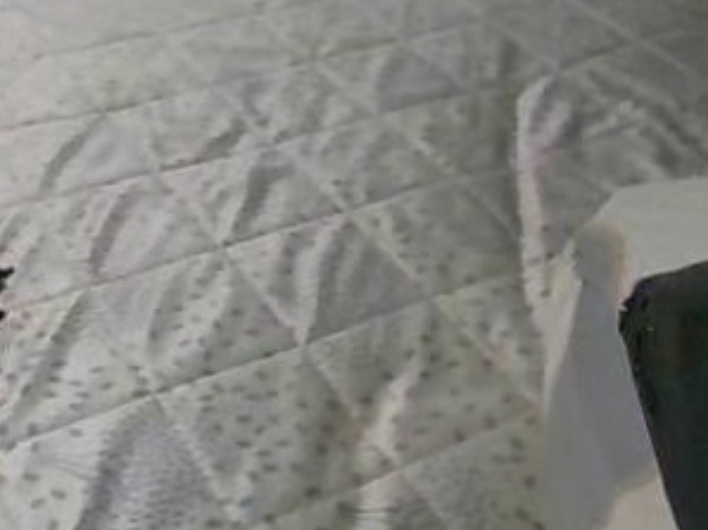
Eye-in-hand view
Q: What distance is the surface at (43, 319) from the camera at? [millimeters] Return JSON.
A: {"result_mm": 565}
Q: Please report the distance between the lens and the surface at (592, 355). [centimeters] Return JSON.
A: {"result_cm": 47.5}
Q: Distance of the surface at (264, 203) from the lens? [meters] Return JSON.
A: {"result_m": 0.673}
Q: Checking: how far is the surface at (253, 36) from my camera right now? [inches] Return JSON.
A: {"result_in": 33.2}
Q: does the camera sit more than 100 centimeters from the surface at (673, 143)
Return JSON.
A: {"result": false}
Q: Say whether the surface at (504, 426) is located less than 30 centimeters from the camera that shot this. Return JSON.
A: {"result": false}
